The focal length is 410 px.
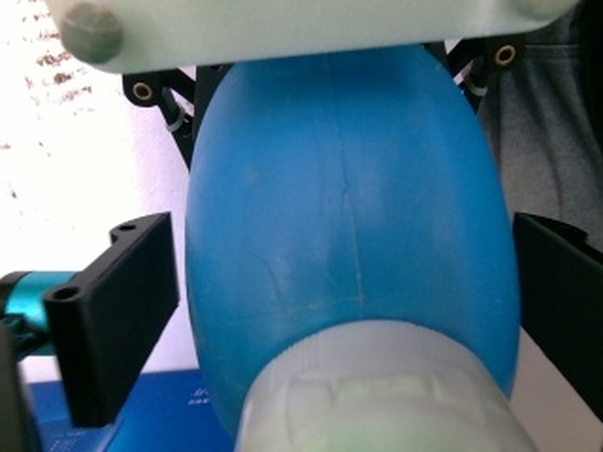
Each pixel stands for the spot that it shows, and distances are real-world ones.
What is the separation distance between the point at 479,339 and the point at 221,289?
4.6cm

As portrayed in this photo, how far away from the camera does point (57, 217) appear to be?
27.6 cm

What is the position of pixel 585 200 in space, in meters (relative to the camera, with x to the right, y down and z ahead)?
(0.251, -0.023, 0.358)

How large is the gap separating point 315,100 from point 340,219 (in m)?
0.022

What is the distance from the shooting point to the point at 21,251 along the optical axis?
0.933ft

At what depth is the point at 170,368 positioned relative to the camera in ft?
1.028

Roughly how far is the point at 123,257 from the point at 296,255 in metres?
0.039

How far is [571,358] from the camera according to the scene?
8.3 cm

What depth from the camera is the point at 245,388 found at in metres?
0.070

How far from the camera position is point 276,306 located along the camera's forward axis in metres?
0.068

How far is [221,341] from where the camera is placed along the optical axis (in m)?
0.072

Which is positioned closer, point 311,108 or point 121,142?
point 311,108

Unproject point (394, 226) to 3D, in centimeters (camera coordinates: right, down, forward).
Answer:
(1.6, 0.0, 6.9)

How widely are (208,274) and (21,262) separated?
281 mm

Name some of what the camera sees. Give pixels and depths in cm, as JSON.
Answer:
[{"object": "bulb", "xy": [347, 226], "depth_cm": 6.9}, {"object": "pale grey ribbed collar", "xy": [374, 396], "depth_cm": 5.4}]

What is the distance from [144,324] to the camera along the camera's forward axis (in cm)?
9.2

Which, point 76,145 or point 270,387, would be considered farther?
point 76,145

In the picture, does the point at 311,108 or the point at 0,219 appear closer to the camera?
the point at 311,108
